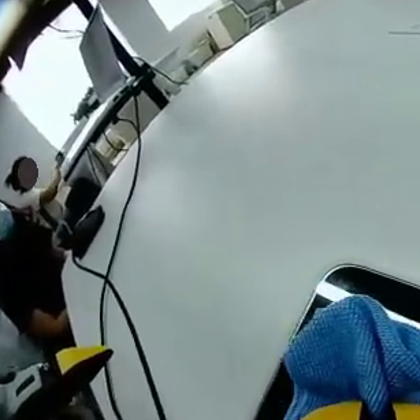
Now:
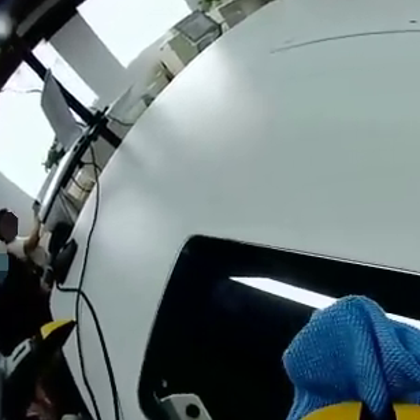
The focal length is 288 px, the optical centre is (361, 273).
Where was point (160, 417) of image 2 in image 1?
out of view
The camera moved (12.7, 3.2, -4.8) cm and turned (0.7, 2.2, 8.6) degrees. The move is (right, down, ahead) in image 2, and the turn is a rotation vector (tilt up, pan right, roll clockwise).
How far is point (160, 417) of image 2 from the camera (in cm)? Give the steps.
Match in image 1: out of view, so can't triangulate
Depth ≈ 15.9 cm
